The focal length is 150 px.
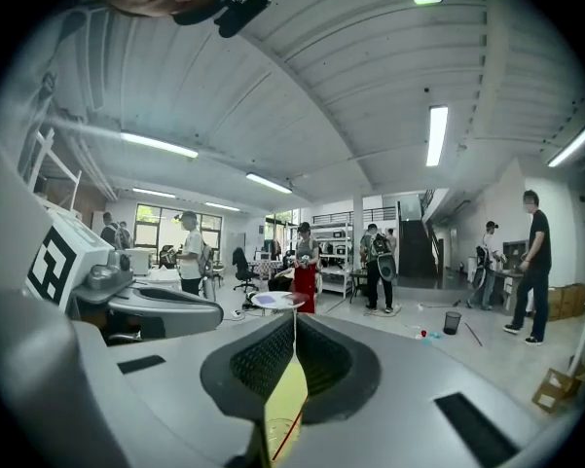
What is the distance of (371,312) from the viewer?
2.393 metres

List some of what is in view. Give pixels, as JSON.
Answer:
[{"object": "red stick", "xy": [283, 444]}]

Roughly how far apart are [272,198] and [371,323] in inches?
172.44

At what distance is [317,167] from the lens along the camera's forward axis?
3103mm

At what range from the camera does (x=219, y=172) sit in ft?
10.483

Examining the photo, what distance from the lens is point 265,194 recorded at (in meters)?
4.532

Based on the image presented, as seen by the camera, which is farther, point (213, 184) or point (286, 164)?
point (213, 184)

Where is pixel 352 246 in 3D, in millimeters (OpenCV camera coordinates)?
(1666, 345, 3881)

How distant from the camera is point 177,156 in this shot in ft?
7.778

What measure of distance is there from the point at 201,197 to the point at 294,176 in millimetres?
3034

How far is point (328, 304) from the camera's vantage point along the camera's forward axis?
297.9 centimetres

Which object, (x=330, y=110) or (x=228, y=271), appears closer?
(x=330, y=110)

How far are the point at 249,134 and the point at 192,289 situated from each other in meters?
2.438

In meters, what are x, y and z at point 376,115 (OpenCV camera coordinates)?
(1.143, -1.649, 1.558)

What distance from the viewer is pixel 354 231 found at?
3.864m

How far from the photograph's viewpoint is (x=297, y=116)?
175.8cm

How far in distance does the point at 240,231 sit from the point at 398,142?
558.2 cm
